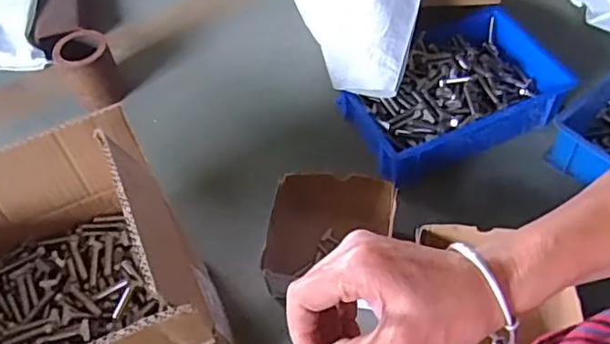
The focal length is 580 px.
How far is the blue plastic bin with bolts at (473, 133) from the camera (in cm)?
86.3
